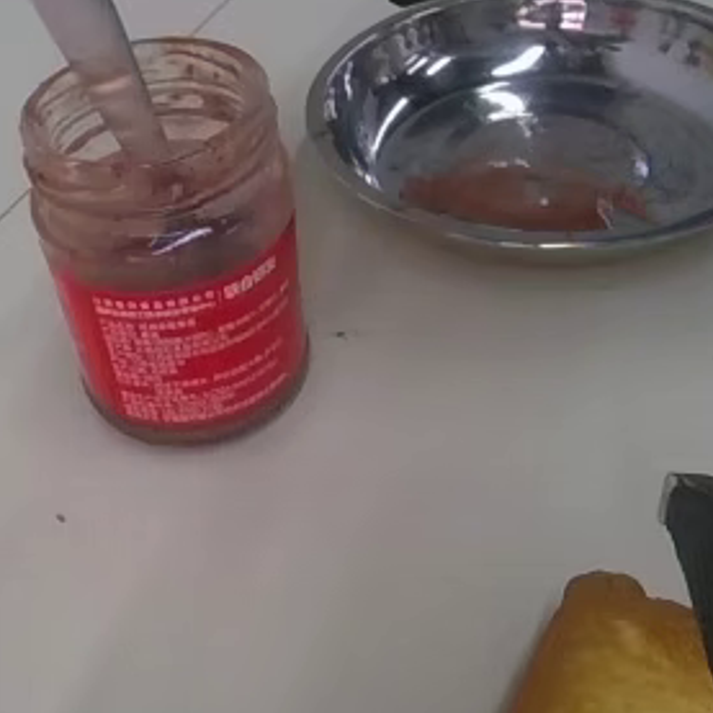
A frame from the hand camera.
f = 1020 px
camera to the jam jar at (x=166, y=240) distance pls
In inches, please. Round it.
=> approx. 8 inches
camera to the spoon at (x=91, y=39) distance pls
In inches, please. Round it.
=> approx. 8 inches
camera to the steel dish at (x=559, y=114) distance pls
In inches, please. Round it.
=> approx. 13 inches
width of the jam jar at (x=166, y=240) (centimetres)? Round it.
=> approx. 5 centimetres
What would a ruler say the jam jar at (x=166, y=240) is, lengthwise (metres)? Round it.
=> approx. 0.09 metres
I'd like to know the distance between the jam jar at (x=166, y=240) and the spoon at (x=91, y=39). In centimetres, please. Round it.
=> approx. 4 centimetres
